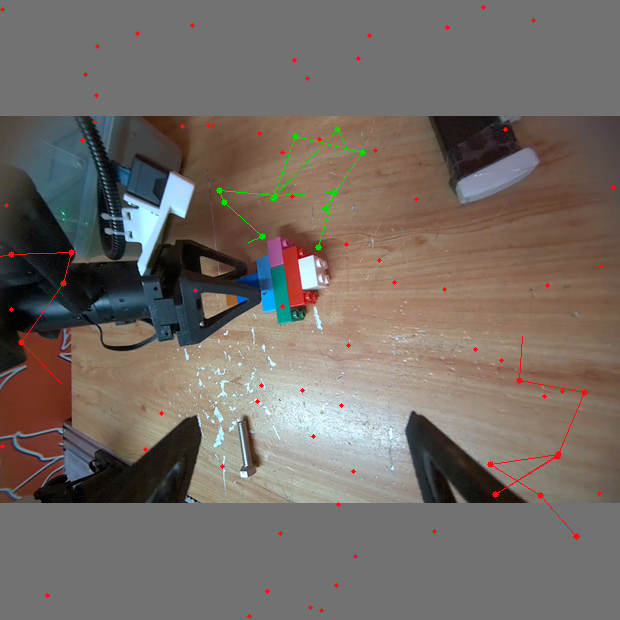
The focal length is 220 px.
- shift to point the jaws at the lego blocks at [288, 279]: left: 1.9 centimeters; up: 0.2 centimeters
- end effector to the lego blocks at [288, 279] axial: 16.8 centimeters
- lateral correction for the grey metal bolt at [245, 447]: left
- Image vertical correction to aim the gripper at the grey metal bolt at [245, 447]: down
